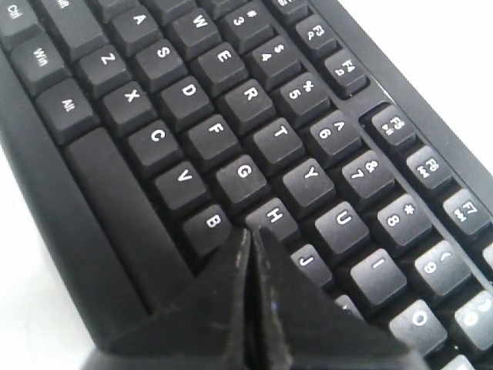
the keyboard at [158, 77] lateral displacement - 3 centimetres left
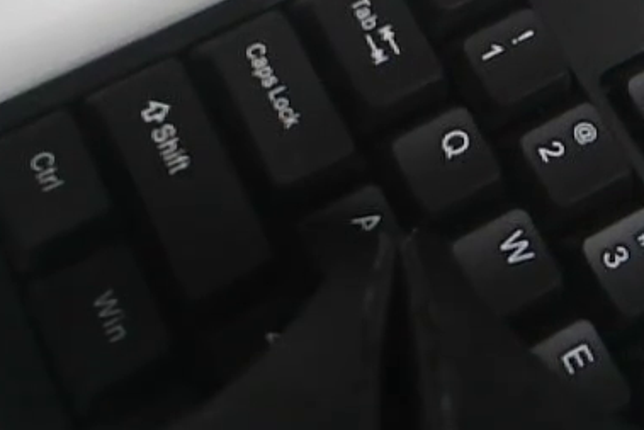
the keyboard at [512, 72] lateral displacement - 2 centimetres right
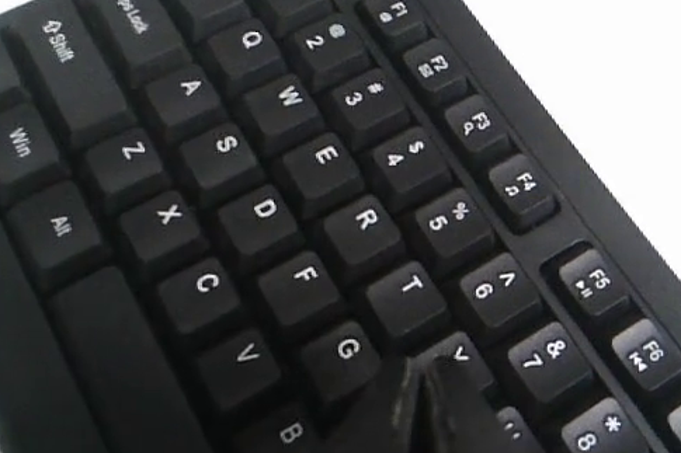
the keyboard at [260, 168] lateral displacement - 4 centimetres left
